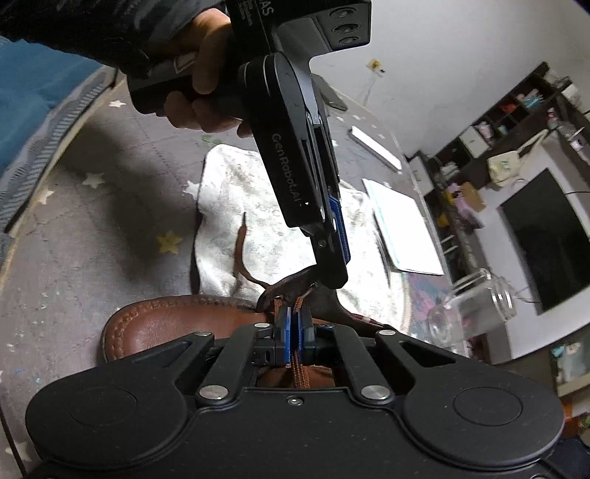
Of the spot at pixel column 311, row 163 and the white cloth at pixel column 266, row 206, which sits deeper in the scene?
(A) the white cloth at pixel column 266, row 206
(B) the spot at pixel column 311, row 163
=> A
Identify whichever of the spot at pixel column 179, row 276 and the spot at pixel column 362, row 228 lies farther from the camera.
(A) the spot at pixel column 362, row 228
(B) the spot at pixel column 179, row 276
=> A
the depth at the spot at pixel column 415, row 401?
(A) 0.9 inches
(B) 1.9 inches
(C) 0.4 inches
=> B
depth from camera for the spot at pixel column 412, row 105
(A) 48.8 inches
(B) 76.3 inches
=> B
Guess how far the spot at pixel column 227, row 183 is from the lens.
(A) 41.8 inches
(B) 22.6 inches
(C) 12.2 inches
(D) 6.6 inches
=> C
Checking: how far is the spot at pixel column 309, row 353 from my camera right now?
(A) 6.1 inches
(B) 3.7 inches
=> B
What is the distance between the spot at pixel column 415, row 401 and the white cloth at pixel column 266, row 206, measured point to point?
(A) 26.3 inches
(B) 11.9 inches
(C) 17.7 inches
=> B
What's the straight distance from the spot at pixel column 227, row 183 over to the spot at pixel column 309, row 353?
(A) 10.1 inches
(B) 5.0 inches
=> A
